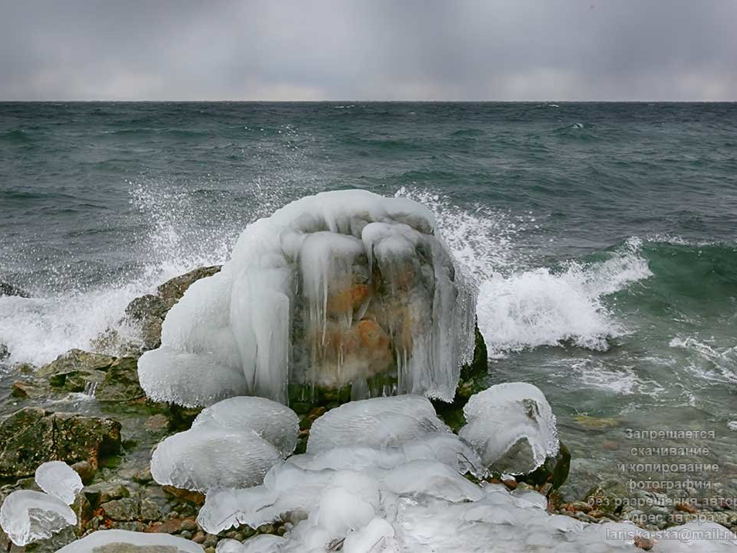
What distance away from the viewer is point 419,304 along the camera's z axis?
5611mm

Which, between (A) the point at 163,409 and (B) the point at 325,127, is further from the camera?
(B) the point at 325,127

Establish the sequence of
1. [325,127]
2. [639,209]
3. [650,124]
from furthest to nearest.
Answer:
[650,124] > [325,127] > [639,209]

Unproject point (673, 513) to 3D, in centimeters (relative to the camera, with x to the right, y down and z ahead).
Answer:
(241, 187, 490)

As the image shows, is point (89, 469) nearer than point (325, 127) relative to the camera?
Yes

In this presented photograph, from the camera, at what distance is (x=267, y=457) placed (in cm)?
475

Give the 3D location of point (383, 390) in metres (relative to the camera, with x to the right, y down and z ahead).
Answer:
(0.14, 1.05, 5.70)

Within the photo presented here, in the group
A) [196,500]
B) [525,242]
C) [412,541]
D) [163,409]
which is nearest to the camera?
[412,541]

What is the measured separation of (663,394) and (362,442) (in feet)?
14.2

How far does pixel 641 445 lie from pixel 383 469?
3017 mm

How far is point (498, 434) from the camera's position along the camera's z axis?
16.7ft

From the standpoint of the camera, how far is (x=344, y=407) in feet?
17.2

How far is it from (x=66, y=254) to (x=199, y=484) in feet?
32.1

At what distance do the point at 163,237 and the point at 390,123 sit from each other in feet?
102

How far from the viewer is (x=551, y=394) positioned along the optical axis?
7206mm

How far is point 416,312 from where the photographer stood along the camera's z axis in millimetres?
5611

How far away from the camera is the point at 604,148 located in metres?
30.7

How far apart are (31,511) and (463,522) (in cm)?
292

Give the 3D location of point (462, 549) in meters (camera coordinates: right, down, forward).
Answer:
(0.57, 1.65, 3.74)

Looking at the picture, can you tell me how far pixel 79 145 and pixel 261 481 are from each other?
27.1 meters

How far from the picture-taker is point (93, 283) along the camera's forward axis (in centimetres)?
1097

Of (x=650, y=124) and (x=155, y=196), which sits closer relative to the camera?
(x=155, y=196)

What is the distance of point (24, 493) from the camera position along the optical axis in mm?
4394
